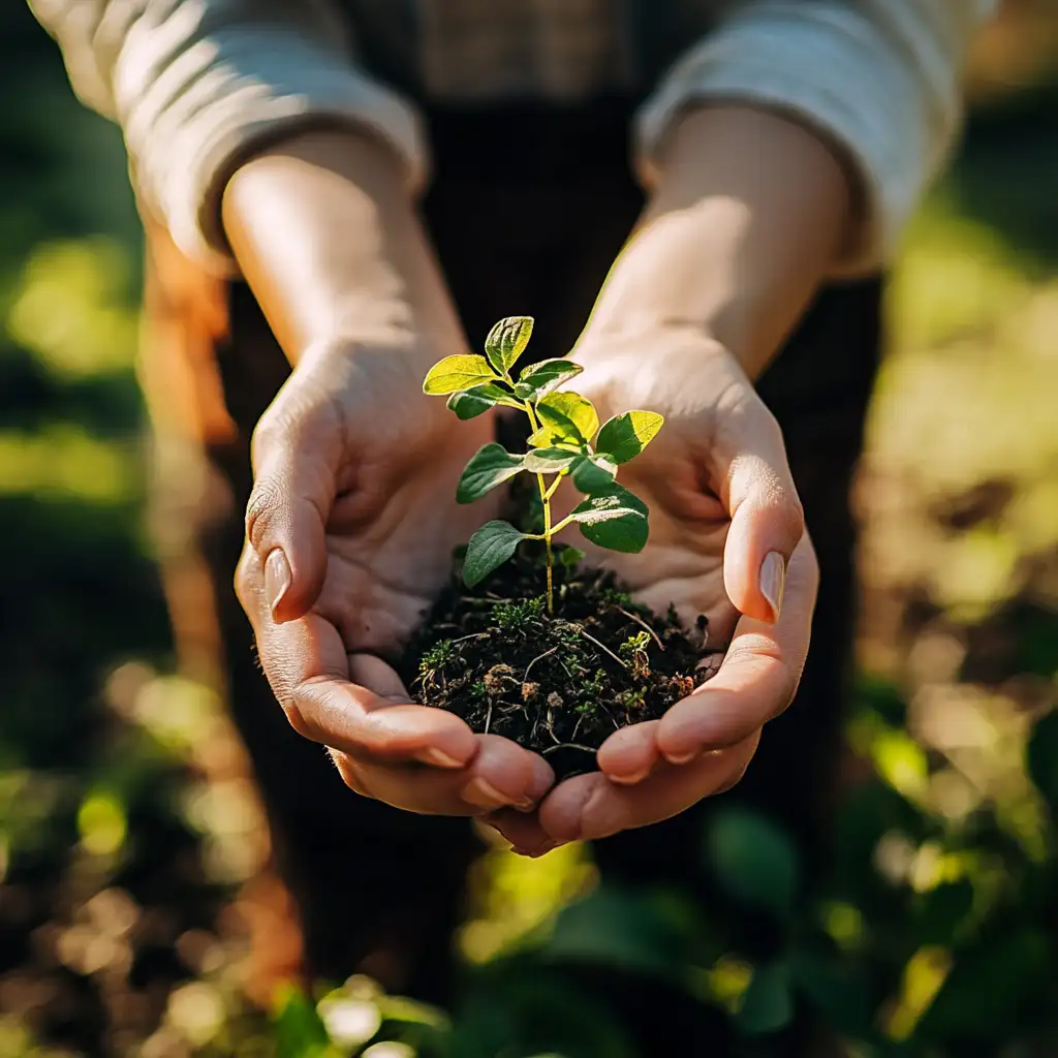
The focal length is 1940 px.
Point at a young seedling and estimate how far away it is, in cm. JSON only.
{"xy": [547, 449], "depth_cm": 58.5}
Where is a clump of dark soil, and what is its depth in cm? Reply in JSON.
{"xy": [554, 658], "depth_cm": 61.0}
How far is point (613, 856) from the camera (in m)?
0.878
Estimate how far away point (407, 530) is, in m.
0.641
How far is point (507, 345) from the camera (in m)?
0.601
